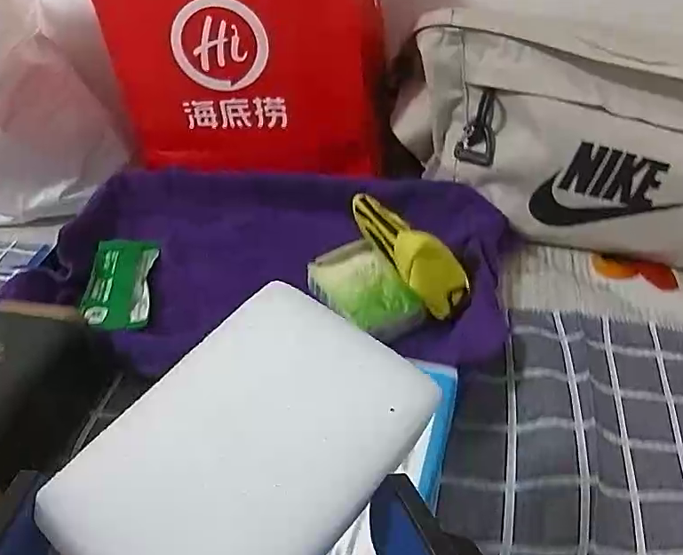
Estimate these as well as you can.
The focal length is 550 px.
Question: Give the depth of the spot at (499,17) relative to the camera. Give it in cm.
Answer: 38.5

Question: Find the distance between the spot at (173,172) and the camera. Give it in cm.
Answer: 48.4

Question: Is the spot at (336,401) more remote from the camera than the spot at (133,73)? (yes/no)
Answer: No.

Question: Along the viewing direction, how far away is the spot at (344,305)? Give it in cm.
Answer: 35.4

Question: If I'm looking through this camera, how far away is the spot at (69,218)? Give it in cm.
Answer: 51.4

